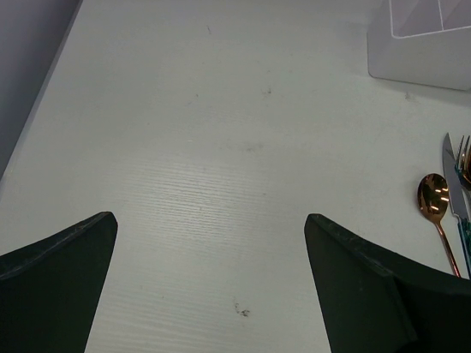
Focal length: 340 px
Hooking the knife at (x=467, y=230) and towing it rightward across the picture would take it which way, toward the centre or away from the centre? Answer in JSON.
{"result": "away from the centre"}
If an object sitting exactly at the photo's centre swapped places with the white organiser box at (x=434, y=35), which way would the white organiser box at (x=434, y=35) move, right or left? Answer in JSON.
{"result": "left"}
